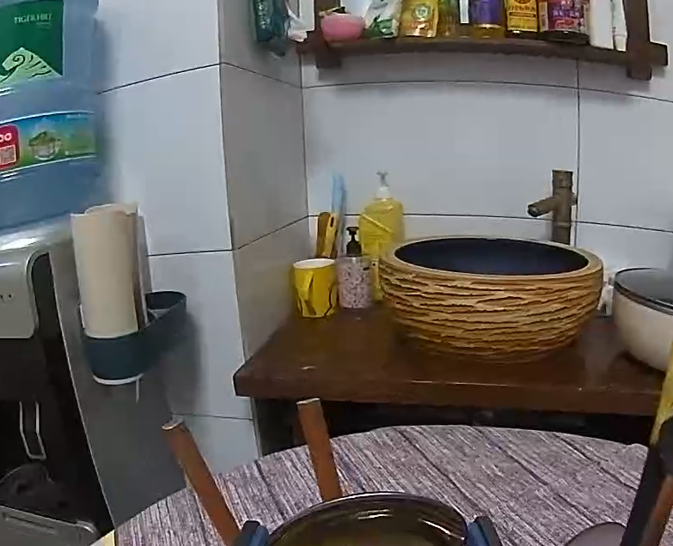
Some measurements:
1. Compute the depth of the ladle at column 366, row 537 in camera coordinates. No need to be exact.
Along the camera's viewing axis, the ladle at column 366, row 537 is 0.10 meters out.
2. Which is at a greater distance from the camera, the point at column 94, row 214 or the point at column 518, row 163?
Comparing the point at column 518, row 163 and the point at column 94, row 214, the more distant object is the point at column 518, row 163.
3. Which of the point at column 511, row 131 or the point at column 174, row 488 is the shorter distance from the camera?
Looking at the point at column 511, row 131 and the point at column 174, row 488, what sits nearer the lens is the point at column 174, row 488.
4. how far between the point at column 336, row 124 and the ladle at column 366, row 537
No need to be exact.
The straight-line distance between the point at column 336, row 124 and the ladle at column 366, row 537 is 1.10 meters.
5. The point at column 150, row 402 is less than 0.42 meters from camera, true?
No.
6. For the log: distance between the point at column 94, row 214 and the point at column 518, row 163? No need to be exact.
The Euclidean distance from the point at column 94, row 214 to the point at column 518, row 163 measures 0.83 meters.
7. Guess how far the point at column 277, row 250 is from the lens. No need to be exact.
The point at column 277, row 250 appears at a camera distance of 1.00 meters.
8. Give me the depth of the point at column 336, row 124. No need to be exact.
The photo places the point at column 336, row 124 at a depth of 1.14 meters.
